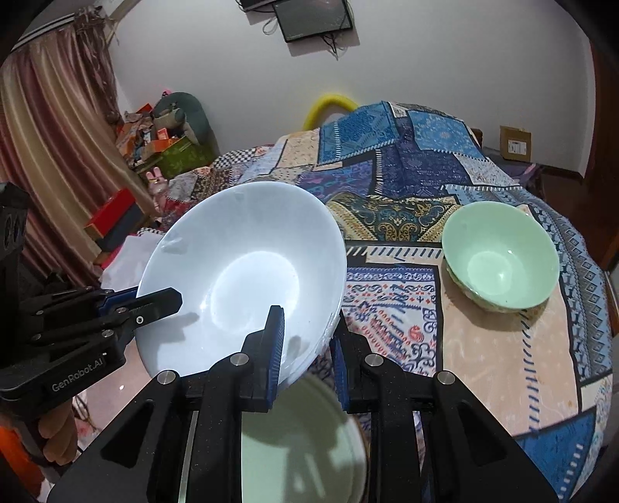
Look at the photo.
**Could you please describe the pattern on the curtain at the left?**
The curtain has vertical stripes in dark red and beige tones.

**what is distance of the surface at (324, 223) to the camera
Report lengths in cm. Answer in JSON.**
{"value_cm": 13.0}

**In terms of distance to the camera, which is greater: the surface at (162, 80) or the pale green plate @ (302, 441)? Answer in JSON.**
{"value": "surface at (162, 80)"}

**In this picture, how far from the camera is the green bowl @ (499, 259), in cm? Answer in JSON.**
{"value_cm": 21.7}

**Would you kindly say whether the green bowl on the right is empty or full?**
The green bowl on the right is empty.

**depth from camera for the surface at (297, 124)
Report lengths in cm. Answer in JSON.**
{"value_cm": 143.2}

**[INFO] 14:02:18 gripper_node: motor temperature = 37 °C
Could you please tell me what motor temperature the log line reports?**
The log line reports a motor temperature of 37 °C.

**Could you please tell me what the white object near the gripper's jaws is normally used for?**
It is normally used for holding or serving food.

